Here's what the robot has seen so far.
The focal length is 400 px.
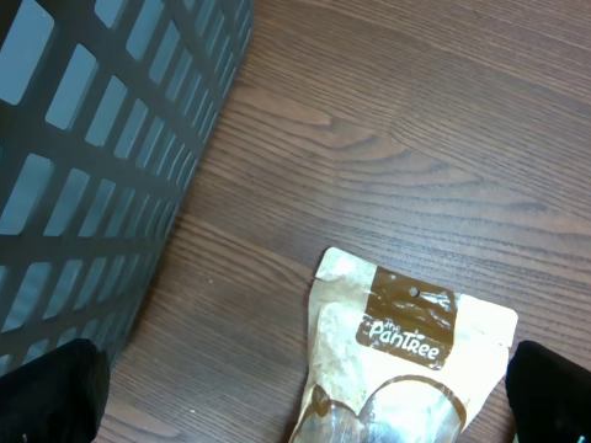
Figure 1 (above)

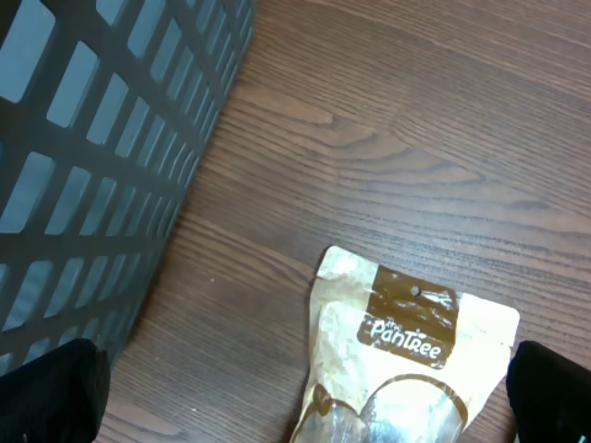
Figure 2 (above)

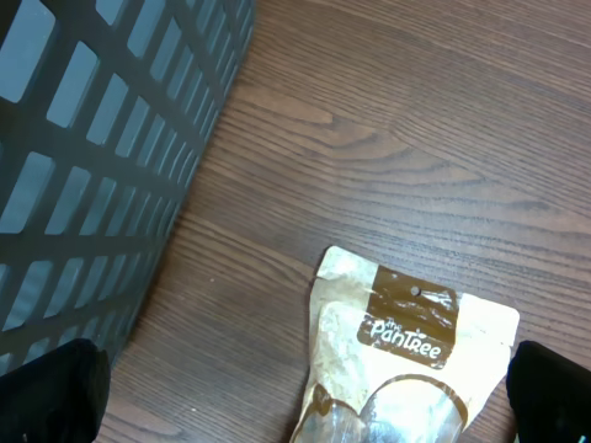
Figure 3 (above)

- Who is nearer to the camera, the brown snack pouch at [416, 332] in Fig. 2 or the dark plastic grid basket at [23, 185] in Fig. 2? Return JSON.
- {"answer": "dark plastic grid basket"}
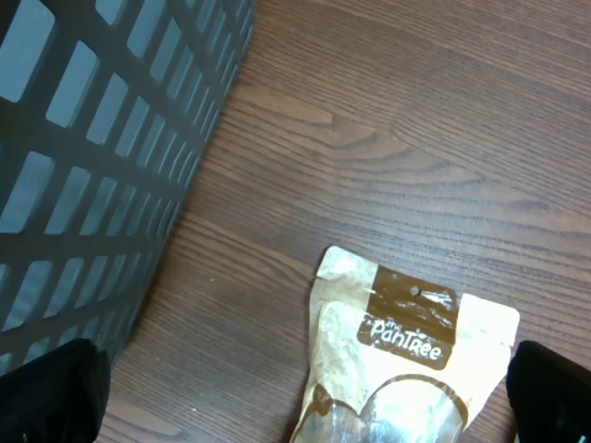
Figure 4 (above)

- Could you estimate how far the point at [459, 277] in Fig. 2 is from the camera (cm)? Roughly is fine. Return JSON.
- {"answer_cm": 32}
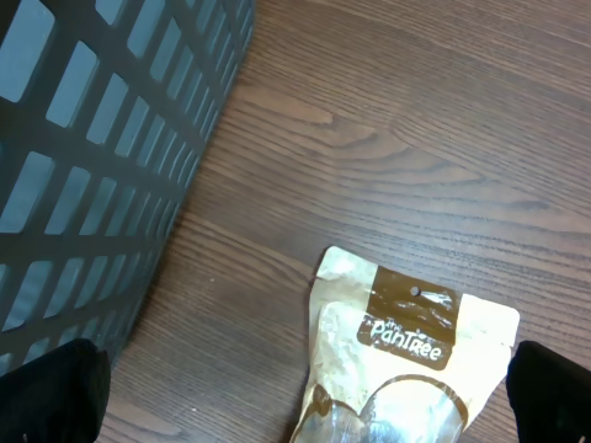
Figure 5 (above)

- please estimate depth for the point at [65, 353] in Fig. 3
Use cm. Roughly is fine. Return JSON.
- {"answer_cm": 8}
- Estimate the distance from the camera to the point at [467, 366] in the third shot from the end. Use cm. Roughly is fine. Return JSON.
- {"answer_cm": 30}
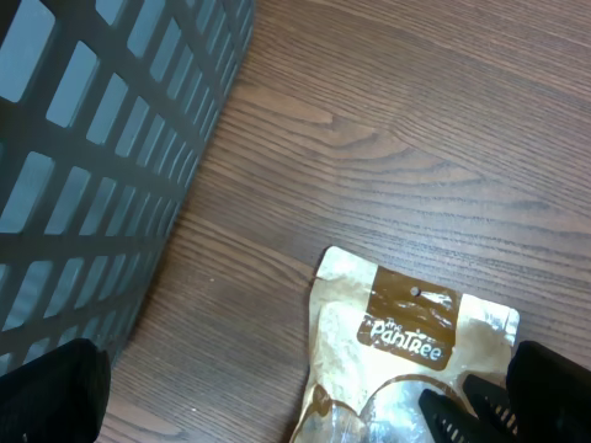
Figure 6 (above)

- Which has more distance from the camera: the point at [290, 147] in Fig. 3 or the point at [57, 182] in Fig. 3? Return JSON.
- {"answer": "point at [290, 147] in Fig. 3"}
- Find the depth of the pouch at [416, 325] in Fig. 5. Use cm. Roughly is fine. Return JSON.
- {"answer_cm": 30}
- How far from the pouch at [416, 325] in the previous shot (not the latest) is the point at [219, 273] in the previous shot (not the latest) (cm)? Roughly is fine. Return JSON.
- {"answer_cm": 16}
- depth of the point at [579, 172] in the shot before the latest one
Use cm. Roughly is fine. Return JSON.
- {"answer_cm": 32}
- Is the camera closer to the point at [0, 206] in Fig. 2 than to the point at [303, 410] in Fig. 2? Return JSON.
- {"answer": true}
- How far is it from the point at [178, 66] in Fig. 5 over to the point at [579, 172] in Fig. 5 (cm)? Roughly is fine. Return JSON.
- {"answer_cm": 32}
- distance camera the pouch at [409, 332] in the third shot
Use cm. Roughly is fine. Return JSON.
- {"answer_cm": 30}
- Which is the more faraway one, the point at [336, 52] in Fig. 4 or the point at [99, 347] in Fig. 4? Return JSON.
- {"answer": "point at [336, 52] in Fig. 4"}
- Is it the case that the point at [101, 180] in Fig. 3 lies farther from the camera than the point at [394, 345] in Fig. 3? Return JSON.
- {"answer": false}
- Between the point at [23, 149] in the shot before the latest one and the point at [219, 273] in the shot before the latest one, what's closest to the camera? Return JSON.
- {"answer": "point at [23, 149] in the shot before the latest one"}
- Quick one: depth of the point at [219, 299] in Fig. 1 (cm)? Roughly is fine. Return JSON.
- {"answer_cm": 33}
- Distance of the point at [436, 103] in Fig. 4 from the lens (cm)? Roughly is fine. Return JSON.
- {"answer_cm": 33}
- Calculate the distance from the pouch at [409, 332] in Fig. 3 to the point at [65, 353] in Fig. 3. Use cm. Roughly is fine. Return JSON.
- {"answer_cm": 26}
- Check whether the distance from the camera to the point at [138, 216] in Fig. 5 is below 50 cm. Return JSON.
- {"answer": true}
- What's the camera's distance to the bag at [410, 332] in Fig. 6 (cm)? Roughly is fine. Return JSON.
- {"answer_cm": 30}
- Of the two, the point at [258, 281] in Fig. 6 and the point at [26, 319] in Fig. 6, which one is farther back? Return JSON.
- {"answer": "point at [258, 281] in Fig. 6"}
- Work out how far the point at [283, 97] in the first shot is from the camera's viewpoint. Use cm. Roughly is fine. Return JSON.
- {"answer_cm": 34}
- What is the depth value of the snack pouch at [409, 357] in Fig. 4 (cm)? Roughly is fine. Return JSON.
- {"answer_cm": 30}
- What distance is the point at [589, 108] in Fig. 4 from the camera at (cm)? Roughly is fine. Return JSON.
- {"answer_cm": 33}
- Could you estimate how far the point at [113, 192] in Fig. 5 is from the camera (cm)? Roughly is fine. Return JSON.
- {"answer_cm": 18}
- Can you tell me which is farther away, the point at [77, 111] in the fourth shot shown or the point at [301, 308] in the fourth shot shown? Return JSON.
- {"answer": "point at [301, 308] in the fourth shot shown"}
